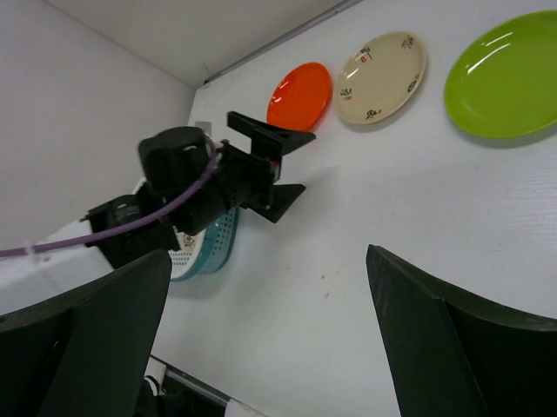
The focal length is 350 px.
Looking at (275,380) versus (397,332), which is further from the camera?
(275,380)

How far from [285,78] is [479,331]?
650mm

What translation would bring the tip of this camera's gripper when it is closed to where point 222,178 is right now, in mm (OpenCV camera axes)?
(-63, -57, 255)

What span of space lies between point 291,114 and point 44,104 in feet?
1.823

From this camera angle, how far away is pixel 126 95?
879 mm

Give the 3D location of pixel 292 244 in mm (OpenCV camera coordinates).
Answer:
(20, 53, 542)

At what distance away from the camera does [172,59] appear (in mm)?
899

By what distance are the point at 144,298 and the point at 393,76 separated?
486mm

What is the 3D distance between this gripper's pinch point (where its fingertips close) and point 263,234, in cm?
44.8

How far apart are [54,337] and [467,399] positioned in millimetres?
88

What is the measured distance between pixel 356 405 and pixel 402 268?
0.360 m

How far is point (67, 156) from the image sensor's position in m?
0.770

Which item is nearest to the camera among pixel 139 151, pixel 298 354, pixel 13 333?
pixel 13 333

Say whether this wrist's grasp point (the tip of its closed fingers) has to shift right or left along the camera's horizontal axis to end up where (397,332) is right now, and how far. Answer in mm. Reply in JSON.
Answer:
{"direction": "right", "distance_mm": 43}

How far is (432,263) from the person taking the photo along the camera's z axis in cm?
38.8

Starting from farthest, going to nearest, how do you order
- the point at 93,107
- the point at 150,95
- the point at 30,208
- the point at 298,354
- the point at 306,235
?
1. the point at 150,95
2. the point at 93,107
3. the point at 30,208
4. the point at 306,235
5. the point at 298,354

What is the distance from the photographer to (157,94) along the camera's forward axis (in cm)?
94.2

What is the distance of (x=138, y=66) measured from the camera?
910 mm

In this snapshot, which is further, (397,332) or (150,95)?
(150,95)

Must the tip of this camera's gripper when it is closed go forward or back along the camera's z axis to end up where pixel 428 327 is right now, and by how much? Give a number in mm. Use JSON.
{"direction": "back", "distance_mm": 61}

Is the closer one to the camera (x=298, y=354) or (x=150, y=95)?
(x=298, y=354)

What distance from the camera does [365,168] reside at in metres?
0.488

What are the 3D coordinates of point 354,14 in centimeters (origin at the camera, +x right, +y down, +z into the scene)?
(13.0, -34.5, 59.7)

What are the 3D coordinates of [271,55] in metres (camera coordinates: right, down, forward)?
(-0.020, -0.341, 0.748)

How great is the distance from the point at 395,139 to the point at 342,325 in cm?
25.8

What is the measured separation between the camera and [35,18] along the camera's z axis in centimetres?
75.1

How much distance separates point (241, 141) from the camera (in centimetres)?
72.7
